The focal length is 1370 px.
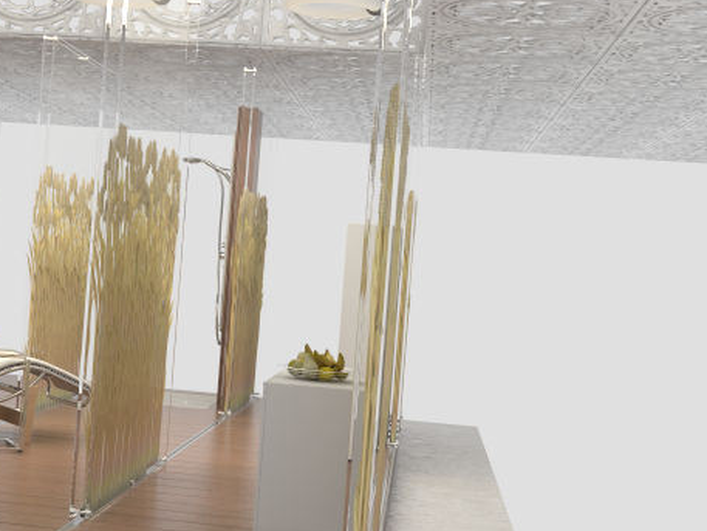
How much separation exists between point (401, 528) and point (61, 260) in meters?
3.70

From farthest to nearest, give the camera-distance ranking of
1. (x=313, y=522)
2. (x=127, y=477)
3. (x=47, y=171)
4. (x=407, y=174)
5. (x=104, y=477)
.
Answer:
(x=47, y=171) → (x=127, y=477) → (x=104, y=477) → (x=407, y=174) → (x=313, y=522)

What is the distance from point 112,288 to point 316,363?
3.78ft

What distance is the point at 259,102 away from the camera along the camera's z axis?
34.4 ft

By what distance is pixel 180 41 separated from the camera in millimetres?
7090

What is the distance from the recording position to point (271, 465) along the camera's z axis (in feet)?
16.4

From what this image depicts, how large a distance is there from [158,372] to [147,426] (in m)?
0.33

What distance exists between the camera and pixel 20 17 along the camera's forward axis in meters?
10.5

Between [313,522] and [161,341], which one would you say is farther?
[161,341]

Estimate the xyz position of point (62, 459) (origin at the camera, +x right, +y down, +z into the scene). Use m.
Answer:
(-1.60, 1.07, 7.45)

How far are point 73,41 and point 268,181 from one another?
6.61ft

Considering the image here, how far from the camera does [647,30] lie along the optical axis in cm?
890

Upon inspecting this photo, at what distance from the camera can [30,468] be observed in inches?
277

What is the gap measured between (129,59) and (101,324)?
1.17 metres

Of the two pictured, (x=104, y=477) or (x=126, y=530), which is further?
(x=104, y=477)

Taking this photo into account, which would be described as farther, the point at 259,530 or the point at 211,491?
the point at 211,491

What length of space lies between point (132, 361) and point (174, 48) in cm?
164

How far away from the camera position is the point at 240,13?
34.3 feet

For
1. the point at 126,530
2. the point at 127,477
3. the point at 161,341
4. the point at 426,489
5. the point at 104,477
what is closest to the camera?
the point at 126,530

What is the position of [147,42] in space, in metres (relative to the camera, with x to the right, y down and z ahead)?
(-0.95, -1.03, 6.29)

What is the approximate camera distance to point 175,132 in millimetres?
7151

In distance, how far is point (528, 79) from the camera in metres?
11.3

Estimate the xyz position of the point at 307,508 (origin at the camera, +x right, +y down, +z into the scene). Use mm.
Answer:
(-170, 878, 4986)
